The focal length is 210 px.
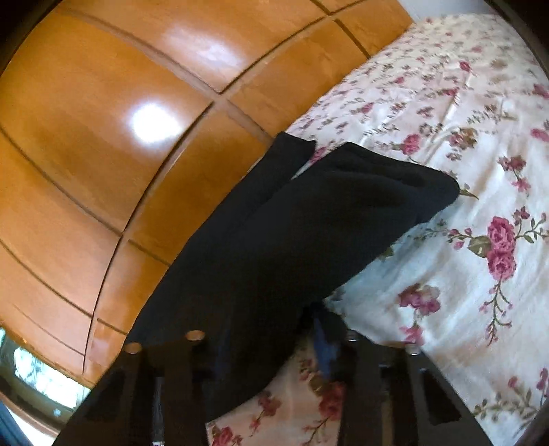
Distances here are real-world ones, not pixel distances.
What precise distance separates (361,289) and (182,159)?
16.43 inches

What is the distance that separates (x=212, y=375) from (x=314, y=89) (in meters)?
0.515

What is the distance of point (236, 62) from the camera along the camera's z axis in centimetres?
31.7

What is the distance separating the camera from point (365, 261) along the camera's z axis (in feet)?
0.341

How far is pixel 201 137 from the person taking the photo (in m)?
0.380

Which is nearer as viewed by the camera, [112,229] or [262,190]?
[262,190]

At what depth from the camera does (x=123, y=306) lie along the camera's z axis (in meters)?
0.510

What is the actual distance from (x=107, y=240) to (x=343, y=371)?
1.858 feet

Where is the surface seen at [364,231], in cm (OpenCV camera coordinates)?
(5.0, -0.4, 10.6)

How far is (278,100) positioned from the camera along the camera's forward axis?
0.382m

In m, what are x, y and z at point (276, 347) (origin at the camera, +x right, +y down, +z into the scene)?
(0.002, 0.063, 0.110)

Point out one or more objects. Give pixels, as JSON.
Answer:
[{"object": "pants", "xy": [309, 223]}, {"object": "bedspread", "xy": [463, 137]}]

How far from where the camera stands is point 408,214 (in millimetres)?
91

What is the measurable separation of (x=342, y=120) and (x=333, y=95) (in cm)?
13.5

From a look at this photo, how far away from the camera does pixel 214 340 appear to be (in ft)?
0.242

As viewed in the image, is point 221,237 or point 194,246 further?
point 194,246

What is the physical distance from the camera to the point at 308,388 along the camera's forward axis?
0.293ft

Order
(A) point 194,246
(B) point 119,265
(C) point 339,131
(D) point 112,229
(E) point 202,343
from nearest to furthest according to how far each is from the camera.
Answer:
1. (E) point 202,343
2. (C) point 339,131
3. (A) point 194,246
4. (D) point 112,229
5. (B) point 119,265
